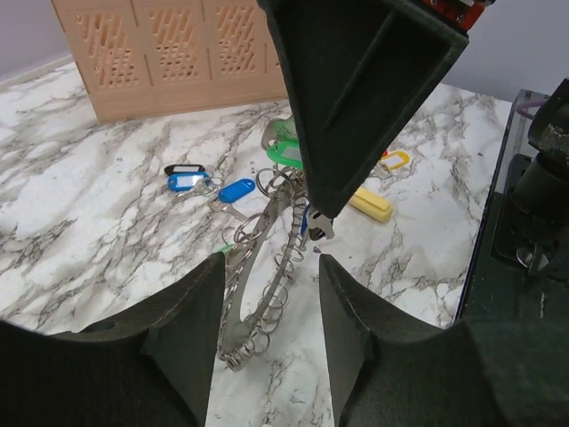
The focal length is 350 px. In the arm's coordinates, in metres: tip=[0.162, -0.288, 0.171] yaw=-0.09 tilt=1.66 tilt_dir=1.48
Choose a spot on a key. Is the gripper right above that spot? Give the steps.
Key: pixel (216, 205)
Where the gripper would land: (270, 391)
Error right in the picture ≈ -0.067 m
Error up in the picture ≈ 0.194 m
Picture right, in the arm's axes = (cos(yaw), sin(yaw)) = (cos(-0.09), sin(-0.09)) = (0.996, -0.090)
Picture up, in the arm's axes = (-sin(yaw), cos(yaw)) = (0.090, 0.996)
Move = error right * picture right + error up * picture up = -0.067 * (0.996, -0.090) + 0.194 * (0.090, 0.996) = (-0.049, 0.199) m
New position = tip + move = (0.162, -0.288) + (-0.049, 0.199) = (0.113, -0.089) m
Length of the move = sqrt((-0.049)^2 + 0.199^2) = 0.205 m
Lined up (within 0.02 m)? 0.205 >= 0.02, so no
